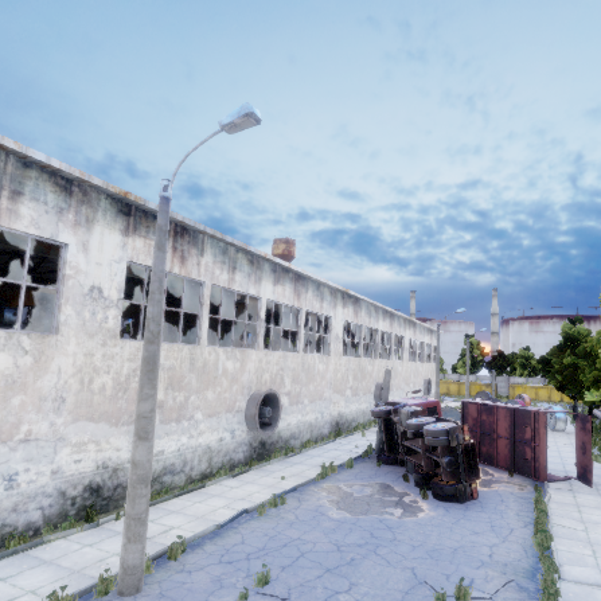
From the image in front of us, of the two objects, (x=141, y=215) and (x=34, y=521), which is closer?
(x=34, y=521)

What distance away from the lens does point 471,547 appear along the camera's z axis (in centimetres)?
1127

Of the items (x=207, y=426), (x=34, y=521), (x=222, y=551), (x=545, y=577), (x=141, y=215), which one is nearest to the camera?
(x=545, y=577)

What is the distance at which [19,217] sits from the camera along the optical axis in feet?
39.6

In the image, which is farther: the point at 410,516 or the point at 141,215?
the point at 141,215

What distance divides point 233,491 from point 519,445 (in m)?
13.2

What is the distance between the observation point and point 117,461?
562 inches

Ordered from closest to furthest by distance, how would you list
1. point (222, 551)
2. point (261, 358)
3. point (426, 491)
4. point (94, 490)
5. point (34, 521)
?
point (222, 551), point (34, 521), point (94, 490), point (426, 491), point (261, 358)

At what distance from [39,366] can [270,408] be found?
11.5 meters

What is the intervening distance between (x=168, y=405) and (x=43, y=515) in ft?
16.1

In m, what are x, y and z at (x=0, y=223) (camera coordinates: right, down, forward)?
(-7.44, -1.87, 11.68)

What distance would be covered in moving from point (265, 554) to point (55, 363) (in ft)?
25.5

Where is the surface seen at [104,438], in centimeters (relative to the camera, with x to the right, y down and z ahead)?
(-601, 436, 1390)

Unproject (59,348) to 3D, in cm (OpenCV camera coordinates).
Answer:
(-670, 142, 1282)

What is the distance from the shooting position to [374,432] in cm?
3090

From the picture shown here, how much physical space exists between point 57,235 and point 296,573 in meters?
11.0

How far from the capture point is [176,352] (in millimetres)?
16614

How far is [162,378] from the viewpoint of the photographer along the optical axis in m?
16.0

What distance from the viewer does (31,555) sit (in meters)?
10.9

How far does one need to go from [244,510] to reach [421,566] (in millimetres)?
5965

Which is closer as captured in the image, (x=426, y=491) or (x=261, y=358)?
(x=426, y=491)

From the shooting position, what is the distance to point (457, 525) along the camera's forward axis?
12.9 metres

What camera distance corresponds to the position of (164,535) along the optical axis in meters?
12.1
